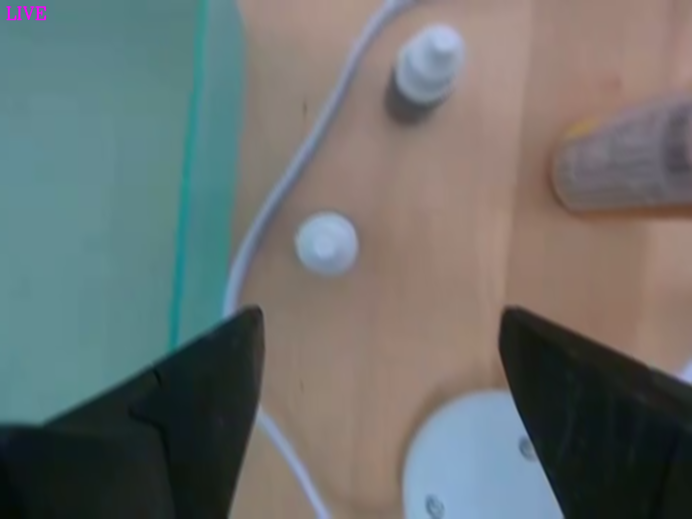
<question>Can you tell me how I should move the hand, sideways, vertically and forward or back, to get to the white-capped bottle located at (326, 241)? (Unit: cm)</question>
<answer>The move is 1.2 centimeters left, 1.6 centimeters up and 2.4 centimeters forward.</answer>
